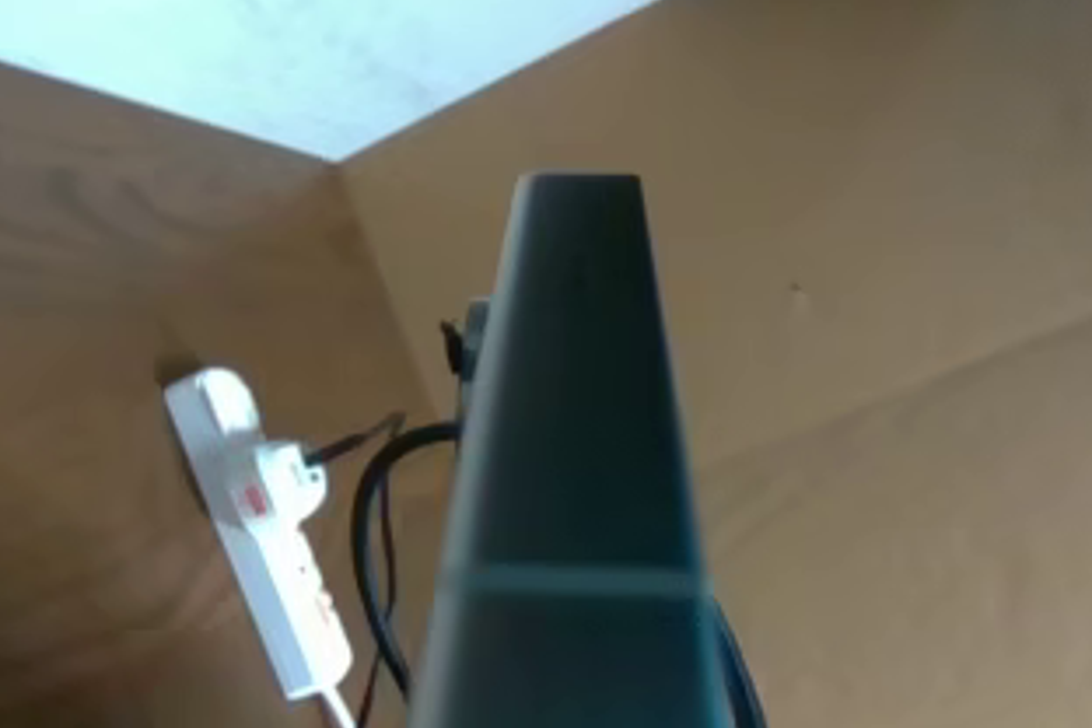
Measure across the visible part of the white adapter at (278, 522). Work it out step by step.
Physical size ≈ 20.7 cm
Endpoints: (216, 369), (342, 677)
Apparent size = √((342 - 216)² + (677 - 369)²) = 333 px
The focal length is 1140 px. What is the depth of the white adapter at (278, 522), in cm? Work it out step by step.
Depth = focal length × physical size / apparent size = 1140 × 20.7 / 333 = 70.9 cm
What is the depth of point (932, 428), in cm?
98.5
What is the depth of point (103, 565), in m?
0.582
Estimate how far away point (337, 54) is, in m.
0.873
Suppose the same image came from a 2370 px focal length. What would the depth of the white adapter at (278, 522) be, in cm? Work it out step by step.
Depth = focal length × physical size / apparent size = 2370 × 20.7 / 333 = 147.3 cm
